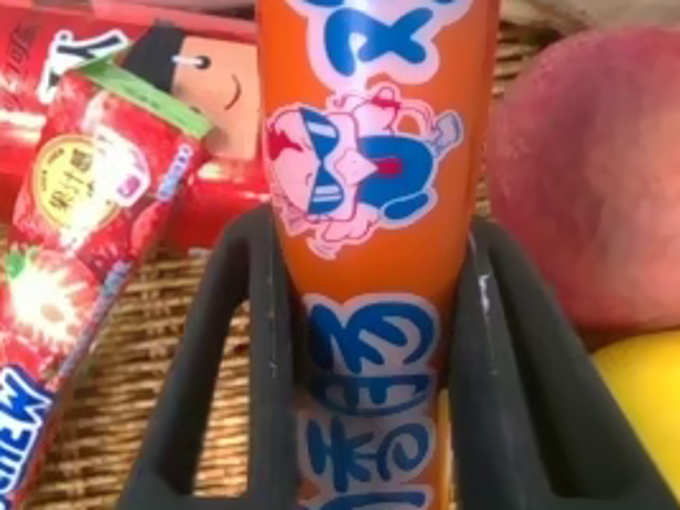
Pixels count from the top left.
The depth at the surface at <599, 299> is 187 mm.
The range from the camera to the stick at <380, 87> is 95 mm.
The distance separating the surface at <599, 299> and the surface at <518, 220> is roughly 25 mm.
Looking through the camera, the surface at <286, 189> is about 105 mm away.
The camera is separated from the surface at <345, 98> by 96 mm.
From the viewpoint of this photo, the surface at <617, 184> is 176 mm away.
The camera's distance to the surface at <615, 327> comes out to 194 mm.
The surface at <42, 485> appears at a camera distance of 221 mm.
